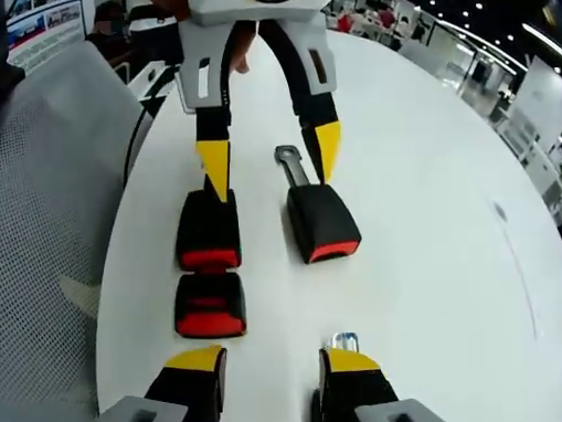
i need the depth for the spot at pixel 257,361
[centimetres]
Close to 15.3 centimetres.

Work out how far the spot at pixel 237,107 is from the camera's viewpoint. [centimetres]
Somewhere near 36.1 centimetres.

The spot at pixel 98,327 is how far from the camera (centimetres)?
14.2 centimetres.

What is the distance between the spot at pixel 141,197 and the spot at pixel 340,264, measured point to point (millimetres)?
Around 224 millimetres.

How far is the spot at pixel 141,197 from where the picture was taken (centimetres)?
It's roughly 23.1 centimetres from the lens.

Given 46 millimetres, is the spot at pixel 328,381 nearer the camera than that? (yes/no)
no

